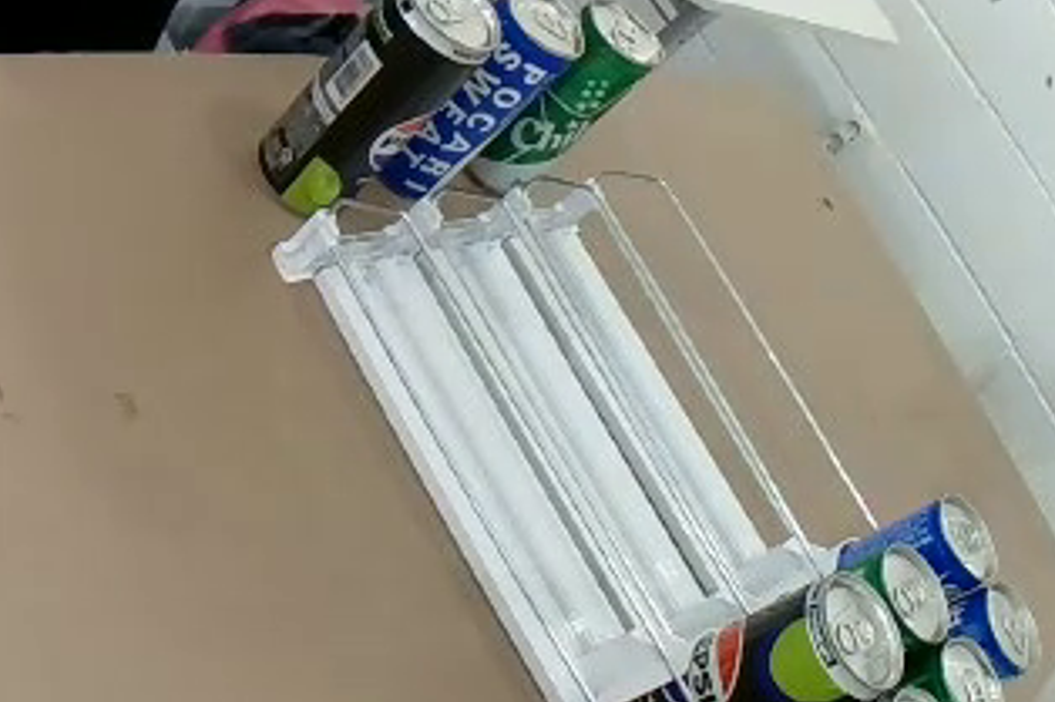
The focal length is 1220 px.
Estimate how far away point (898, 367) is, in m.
1.024
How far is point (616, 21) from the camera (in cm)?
65.7
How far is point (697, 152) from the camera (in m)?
0.949
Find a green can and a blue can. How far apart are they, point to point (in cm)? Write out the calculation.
Green can: at (626, 48), depth ~ 64.9 cm
Blue can: at (418, 159), depth ~ 60.7 cm
Offset across the image ~ 12.6 cm
Depth offset = 64.9 - 60.7 = 4.2 cm
Total distance = sqrt(offset across the image**2 + depth offset**2) = sqrt(12.6**2 + 4.2**2) = 13.3 cm
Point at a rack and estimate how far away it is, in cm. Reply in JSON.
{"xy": [589, 502], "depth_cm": 63.7}
